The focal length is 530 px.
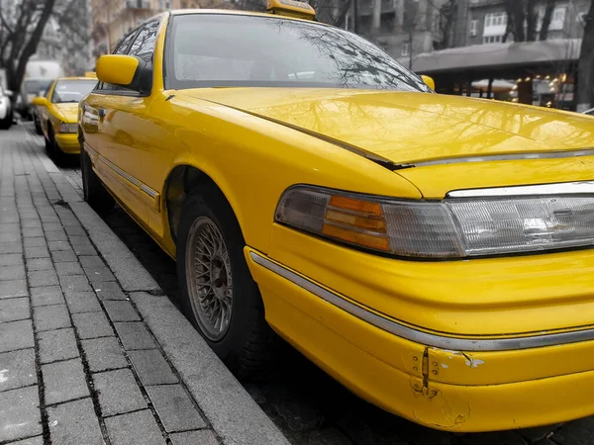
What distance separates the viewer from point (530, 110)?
2.40 metres

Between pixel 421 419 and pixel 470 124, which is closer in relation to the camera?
pixel 421 419

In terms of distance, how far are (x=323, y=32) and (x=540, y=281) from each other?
8.66 ft

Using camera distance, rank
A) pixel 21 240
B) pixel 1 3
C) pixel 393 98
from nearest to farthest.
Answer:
pixel 393 98
pixel 21 240
pixel 1 3

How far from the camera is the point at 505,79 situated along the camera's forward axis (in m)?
20.6

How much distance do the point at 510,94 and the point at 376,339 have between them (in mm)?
23233

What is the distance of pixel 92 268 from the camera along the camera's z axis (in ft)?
11.2

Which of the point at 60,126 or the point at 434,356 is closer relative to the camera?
the point at 434,356

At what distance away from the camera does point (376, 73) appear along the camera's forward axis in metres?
3.32

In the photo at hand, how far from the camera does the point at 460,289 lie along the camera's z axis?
4.67 ft

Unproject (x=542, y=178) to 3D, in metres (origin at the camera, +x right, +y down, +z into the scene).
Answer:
(0.74, -0.13, 1.61)

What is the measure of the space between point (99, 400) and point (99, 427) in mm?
164

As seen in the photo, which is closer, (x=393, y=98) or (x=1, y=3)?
(x=393, y=98)

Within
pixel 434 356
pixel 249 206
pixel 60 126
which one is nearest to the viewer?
pixel 434 356

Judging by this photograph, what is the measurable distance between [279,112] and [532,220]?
1084 millimetres

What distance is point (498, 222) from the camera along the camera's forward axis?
1.53 m

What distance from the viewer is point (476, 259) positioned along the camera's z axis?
1.51 meters

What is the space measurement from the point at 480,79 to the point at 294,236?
66.2ft

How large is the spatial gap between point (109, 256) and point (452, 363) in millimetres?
2808

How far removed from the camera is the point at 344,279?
159cm

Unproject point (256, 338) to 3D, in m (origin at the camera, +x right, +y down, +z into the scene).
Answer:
(-0.16, 0.46, 2.12)

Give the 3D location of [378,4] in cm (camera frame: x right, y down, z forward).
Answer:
(738, -1973, 4816)

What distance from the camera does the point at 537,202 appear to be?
61.8 inches
